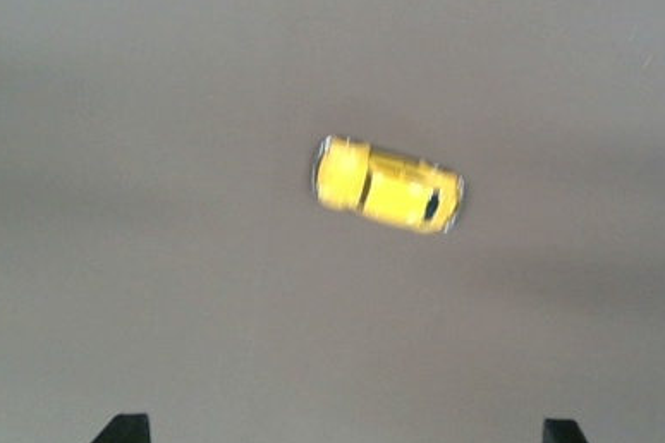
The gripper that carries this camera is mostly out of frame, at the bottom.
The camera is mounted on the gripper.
gap fingertips the yellow beetle car seen at (378,184): 316 mm
